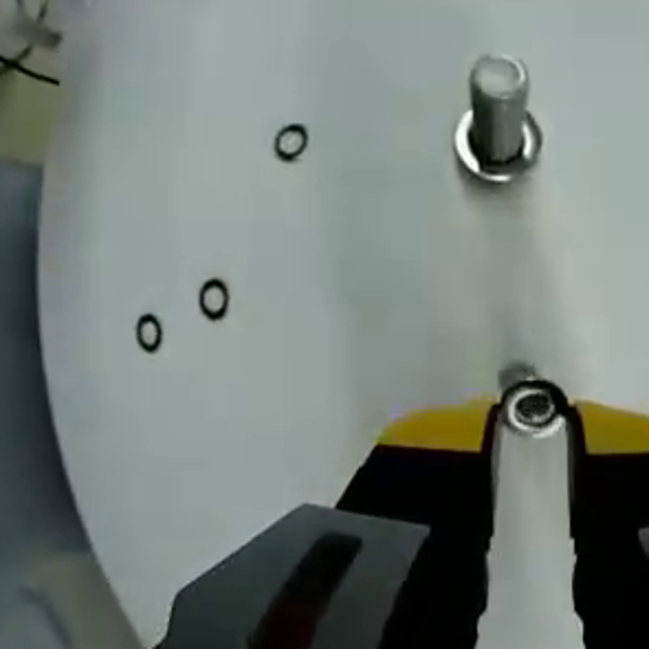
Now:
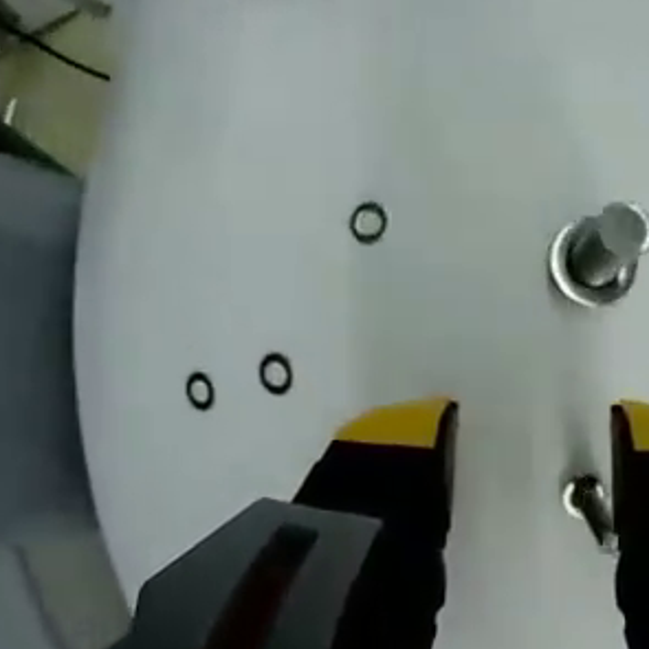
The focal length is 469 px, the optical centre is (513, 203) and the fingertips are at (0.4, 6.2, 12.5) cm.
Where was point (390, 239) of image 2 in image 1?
[312, 155]
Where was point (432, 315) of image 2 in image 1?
[353, 218]
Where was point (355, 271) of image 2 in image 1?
[281, 189]
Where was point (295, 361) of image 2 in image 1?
[231, 284]
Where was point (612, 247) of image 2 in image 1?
[490, 92]
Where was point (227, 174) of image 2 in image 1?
[167, 126]
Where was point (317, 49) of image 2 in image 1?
[244, 7]
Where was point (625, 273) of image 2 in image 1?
[531, 141]
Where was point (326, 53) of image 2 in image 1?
[251, 10]
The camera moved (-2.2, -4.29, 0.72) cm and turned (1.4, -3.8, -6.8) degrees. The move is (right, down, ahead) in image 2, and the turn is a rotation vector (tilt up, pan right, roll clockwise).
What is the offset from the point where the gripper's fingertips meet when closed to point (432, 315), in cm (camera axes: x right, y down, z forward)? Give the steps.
Match in image 1: (353, 218)
Lens distortion: small
With the camera's turn undone = (353, 218) rotated by (-1.4, 3.8, 6.8) degrees = (386, 212)
Disparity in y = 212 − 315 = -103 px
Pixels from centre = 212 − 203 = 9 px
Depth = (focal length × move down − pixels from centre × move ahead) ÷ disparity = (469 × (-4.29) − 9 × 0.72) ÷ (-103) = (-2012.01 − 6.48) ÷ (-103) = -2018.49 ÷ (-103) = 19.6 cm
Right of the camera ≈ -3.5 cm
Down from the camera ≈ 4.8 cm
Offset = (right, down, depth) − fingertips = (-3.5, 4.8, 19.6) − (0.4, 6.2, 12.5) = (-3.9, -1.4, 7.1) cm
If I closed now, would that point be between the fingertips? no
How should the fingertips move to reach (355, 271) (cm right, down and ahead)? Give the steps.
Match in image 1: (281, 189)
Lens distortion: too large to triangulate
Estimated depth ≈ 19.5 cm
Right of the camera ≈ -6.9 cm
Down from the camera ≈ 3.0 cm
Offset = (right, down, depth) − fingertips = (-6.9, 3.0, 19.5) − (0.4, 6.2, 12.5) = (-7.3, -3.2, 7.0) cm
If I closed now, would that point be between the fingertips? no
